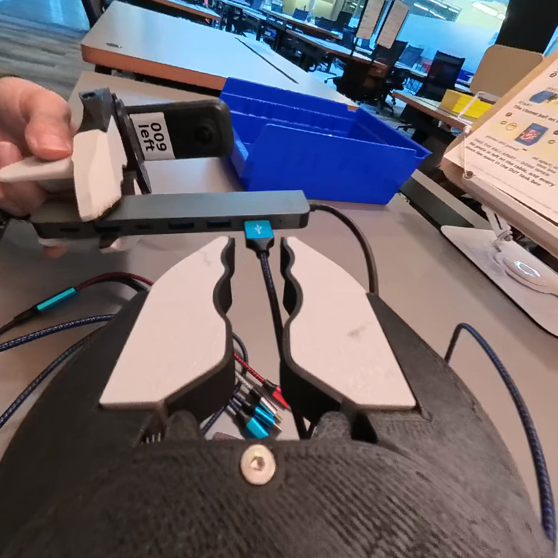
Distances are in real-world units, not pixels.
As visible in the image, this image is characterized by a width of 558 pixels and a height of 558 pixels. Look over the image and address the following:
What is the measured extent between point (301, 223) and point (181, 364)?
0.104 metres

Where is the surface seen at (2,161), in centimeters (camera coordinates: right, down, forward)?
(-16.9, -7.2, 16.2)

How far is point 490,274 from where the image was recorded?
0.443m

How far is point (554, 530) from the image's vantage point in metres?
0.135

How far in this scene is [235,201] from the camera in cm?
15.2

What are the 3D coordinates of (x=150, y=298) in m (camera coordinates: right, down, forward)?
(-0.040, 0.005, 0.089)

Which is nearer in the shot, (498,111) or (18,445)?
(18,445)

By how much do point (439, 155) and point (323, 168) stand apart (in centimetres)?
265.4

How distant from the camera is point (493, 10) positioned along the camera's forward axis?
4842 millimetres

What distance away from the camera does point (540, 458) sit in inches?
9.30

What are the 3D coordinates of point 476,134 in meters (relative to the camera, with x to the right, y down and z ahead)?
(0.273, -0.205, 0.420)

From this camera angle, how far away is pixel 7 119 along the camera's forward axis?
16.9 cm

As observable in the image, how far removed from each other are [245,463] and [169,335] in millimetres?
38

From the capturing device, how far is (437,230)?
0.514m

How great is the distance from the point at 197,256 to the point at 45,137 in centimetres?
11.4

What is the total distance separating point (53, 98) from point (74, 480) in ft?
0.682

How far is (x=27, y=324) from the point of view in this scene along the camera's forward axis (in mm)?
194

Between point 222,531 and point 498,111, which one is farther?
point 498,111

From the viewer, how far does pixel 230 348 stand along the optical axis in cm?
7.6
